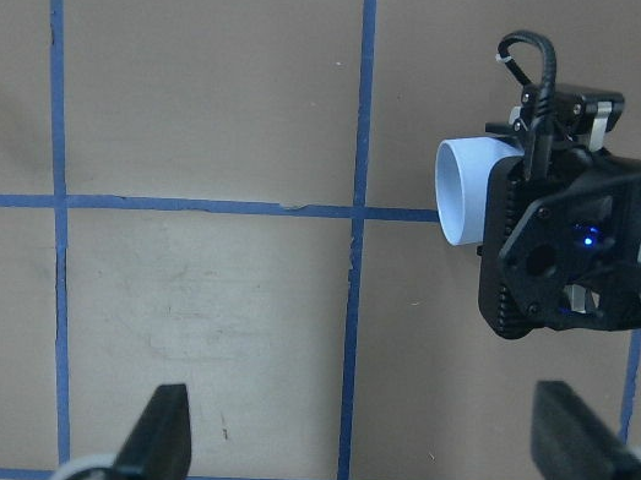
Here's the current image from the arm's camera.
Give the depth of point [428, 120] relative to the camera.
A: 46 cm
B: 67 cm
A
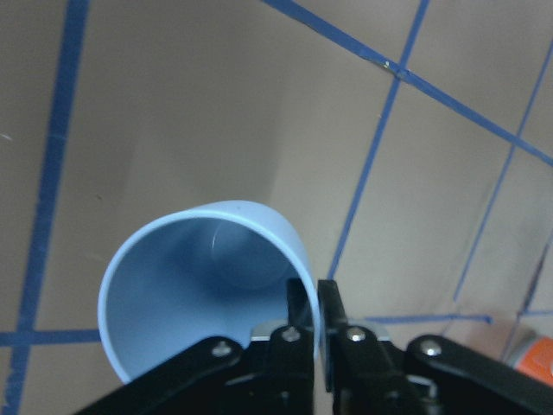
Give the depth of point [330, 270] relative to the camera.
A: 56 cm
B: 37 cm
B
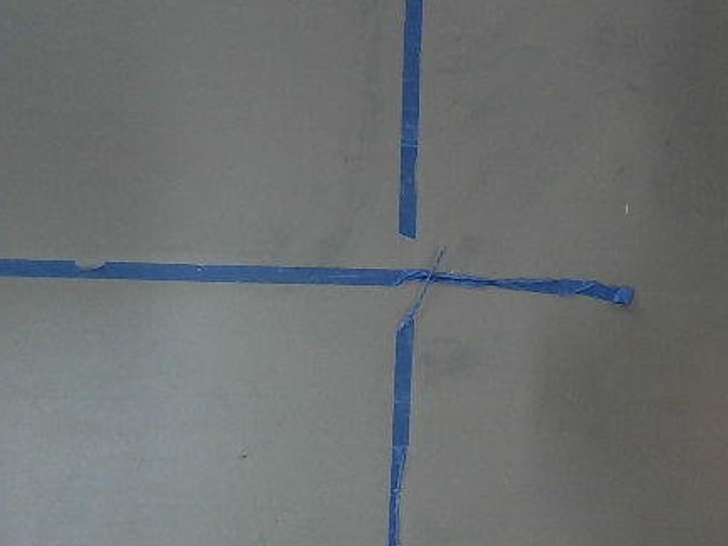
Give the depth of point [206, 134] relative to the camera.
A: 77 cm
B: 45 cm
B
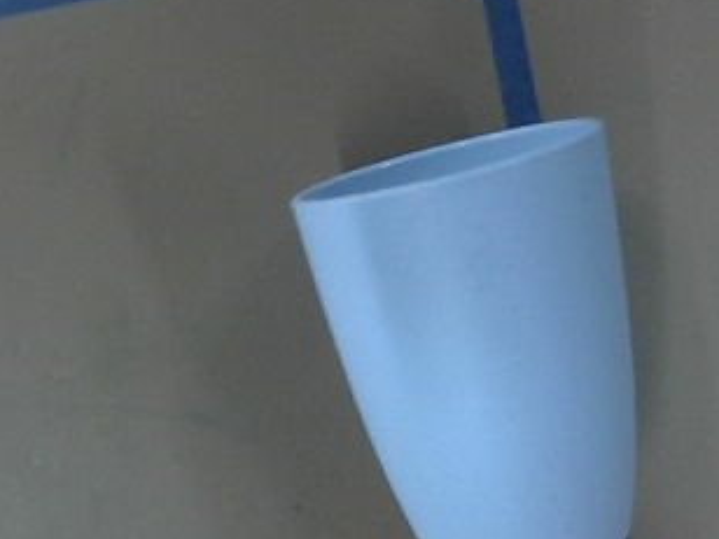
Give the depth of point [337, 488] relative to the camera.
A: 95 cm
B: 31 cm
C: 18 cm
D: 54 cm
B
